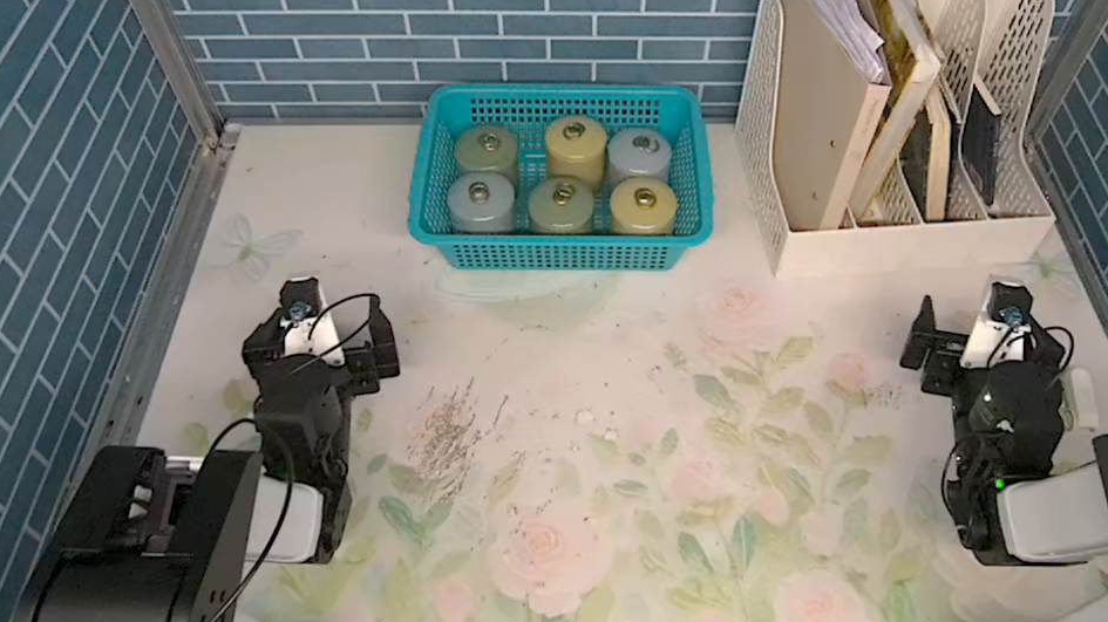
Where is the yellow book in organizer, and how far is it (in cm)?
(901, 62), 94.3 cm
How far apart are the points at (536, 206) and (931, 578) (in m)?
0.572
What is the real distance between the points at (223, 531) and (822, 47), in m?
0.698
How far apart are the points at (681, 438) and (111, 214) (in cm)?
71.8
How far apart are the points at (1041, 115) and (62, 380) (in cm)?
129.6
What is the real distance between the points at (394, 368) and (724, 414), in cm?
36.2
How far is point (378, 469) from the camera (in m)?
0.916
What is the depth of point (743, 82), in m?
1.156
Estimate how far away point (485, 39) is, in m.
1.163
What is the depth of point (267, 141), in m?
1.231
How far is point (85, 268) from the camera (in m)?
0.976
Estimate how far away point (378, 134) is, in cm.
127.0
